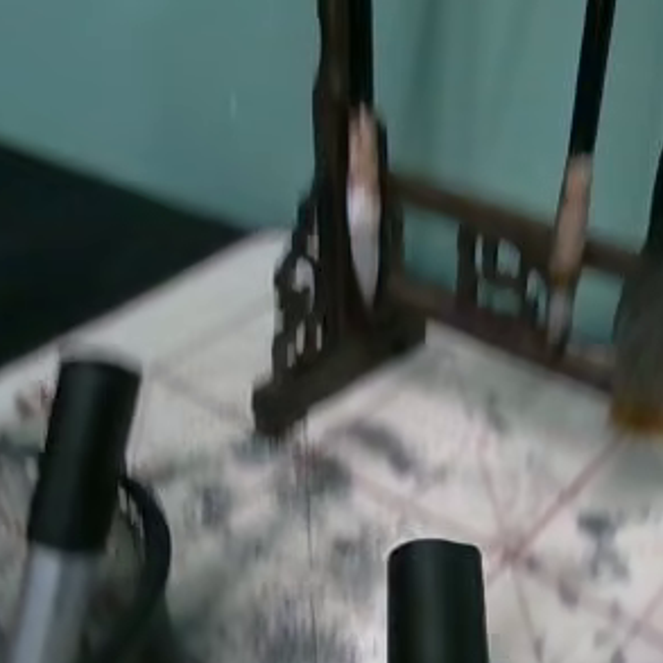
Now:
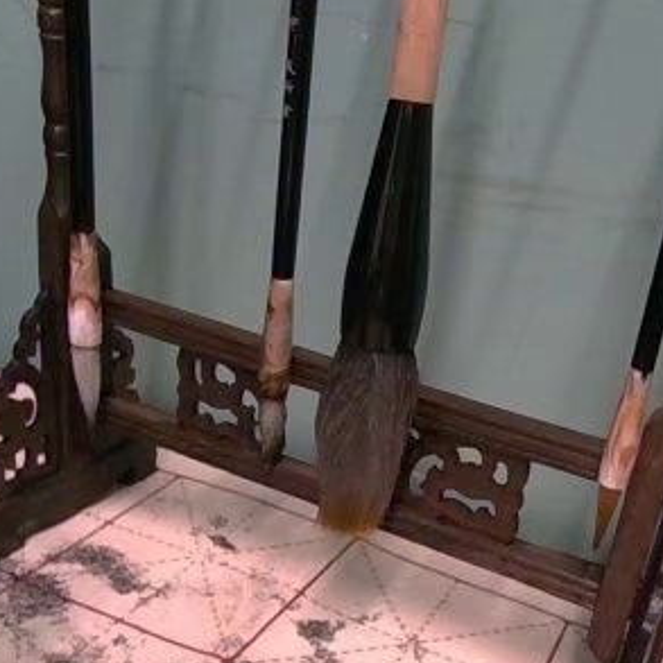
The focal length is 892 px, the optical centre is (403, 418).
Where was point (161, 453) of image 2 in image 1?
[431, 324]
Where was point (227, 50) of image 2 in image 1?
out of view
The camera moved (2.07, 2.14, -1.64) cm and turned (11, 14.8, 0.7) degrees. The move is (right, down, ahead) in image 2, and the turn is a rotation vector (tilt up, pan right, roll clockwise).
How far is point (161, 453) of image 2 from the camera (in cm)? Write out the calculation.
Match in image 1: (431, 324)
Lens distortion: small
With the camera's turn undone = (431, 324) rotated by (-11, -14.8, -0.7) degrees = (196, 498)
Disparity in y = 498 − 453 = 45 px
Pixels from centre = 498 − 418 = 80 px
Depth = (focal length × move down − pixels from centre × move ahead) / disparity = (892 × 2.14 − 80 × (-1.64)) / 45 = (1908.88 − (-131.2)) / 45 = 2040.08 / 45 = 45.3 cm
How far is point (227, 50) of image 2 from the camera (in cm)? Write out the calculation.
Match in image 1: out of view, so can't triangulate
Depth ≈ 41.7 cm
